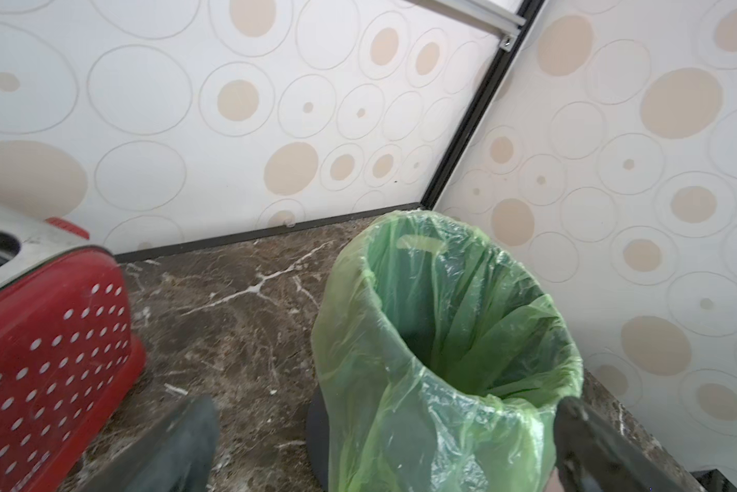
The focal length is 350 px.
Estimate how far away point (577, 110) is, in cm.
68.7
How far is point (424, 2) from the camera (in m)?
0.571
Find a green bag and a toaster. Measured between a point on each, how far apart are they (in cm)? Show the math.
Green bag: pixel (445, 354), depth ≈ 41.2 cm
Toaster: pixel (14, 367), depth ≈ 20.9 cm
Gap in the image plane ≈ 30.5 cm
Depth gap = 41.2 - 20.9 = 20.3 cm
Total distance = √(gap in the image plane² + depth gap²) = √(30.5² + 20.3²) = 36.6 cm
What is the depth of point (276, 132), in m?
0.555
